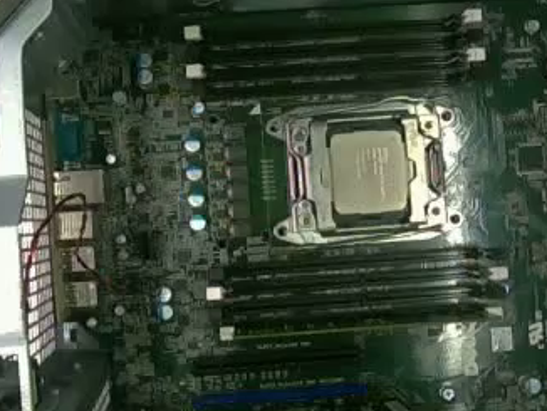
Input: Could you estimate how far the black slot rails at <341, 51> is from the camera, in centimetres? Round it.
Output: 37cm
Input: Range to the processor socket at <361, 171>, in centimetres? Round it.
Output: 36cm
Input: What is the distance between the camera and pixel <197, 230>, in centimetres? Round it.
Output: 35cm
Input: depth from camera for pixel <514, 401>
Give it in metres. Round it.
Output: 0.37m
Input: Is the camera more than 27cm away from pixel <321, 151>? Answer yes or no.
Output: Yes
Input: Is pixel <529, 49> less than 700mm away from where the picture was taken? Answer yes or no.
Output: Yes
